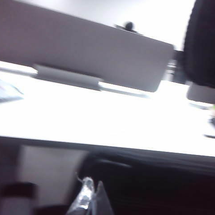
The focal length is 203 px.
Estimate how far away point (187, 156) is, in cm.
71.2
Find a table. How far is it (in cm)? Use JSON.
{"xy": [101, 121], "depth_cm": 75.4}
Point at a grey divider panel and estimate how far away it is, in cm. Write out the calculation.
Location: (79, 49)
Endpoints: (61, 69), (72, 16)
Apparent size = √((72 − 61)² + (69 − 16)²) = 54 px
Actual size ≈ 28.3 cm
Depth = focal length × actual size ÷ apparent size = 203 × 28.3 ÷ 54 = 106.4 cm
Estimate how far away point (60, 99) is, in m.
0.851
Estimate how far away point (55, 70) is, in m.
1.090
